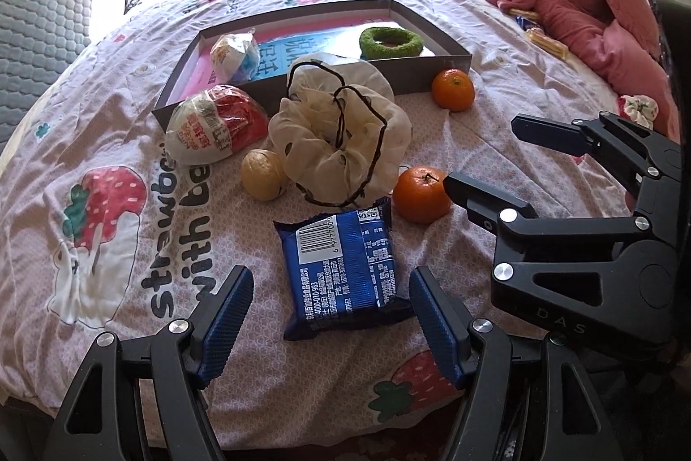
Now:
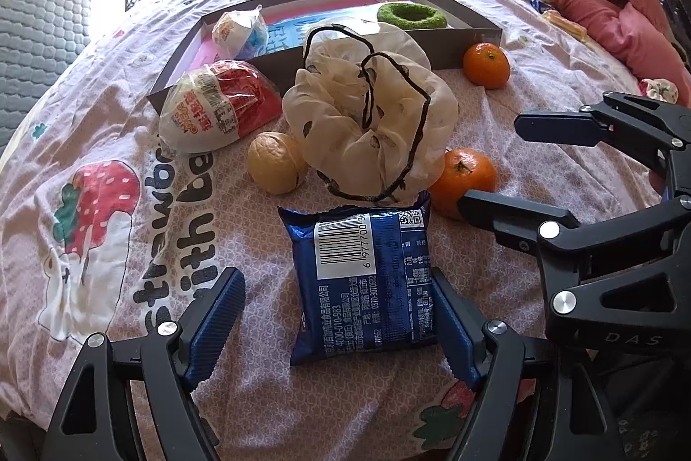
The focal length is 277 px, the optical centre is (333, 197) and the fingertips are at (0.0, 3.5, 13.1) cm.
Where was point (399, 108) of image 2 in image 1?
[363, 131]
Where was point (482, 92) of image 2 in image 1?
[446, 115]
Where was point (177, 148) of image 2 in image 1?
[179, 160]
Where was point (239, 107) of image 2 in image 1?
[233, 128]
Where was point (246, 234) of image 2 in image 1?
[236, 233]
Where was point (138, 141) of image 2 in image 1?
[143, 150]
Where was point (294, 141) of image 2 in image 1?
[278, 158]
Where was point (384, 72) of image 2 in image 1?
[352, 102]
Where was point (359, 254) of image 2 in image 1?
[329, 243]
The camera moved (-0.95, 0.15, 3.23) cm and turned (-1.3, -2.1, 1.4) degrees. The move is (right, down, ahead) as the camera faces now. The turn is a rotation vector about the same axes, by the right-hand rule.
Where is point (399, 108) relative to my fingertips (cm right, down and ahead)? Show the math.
Match in image 1: (363, 131)
Lens distortion: too large to triangulate
Depth by eye ≈ 12.6 cm
Right of the camera ≈ 3.1 cm
Down from the camera ≈ -4.3 cm
Offset = (right, down, depth) - fingertips = (3.1, -4.3, 12.6) - (0.0, 3.5, 13.1) = (3.1, -7.8, -0.5) cm
Is that point where the fingertips would close? no
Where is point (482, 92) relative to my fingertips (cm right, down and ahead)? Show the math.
Match in image 1: (446, 115)
Lens distortion: too large to triangulate
Depth by eye ≈ 17.3 cm
Right of the camera ≈ 11.0 cm
Down from the camera ≈ -7.8 cm
Offset = (right, down, depth) - fingertips = (11.0, -7.8, 17.3) - (0.0, 3.5, 13.1) = (11.0, -11.3, 4.2) cm
Is that point where the fingertips would close? no
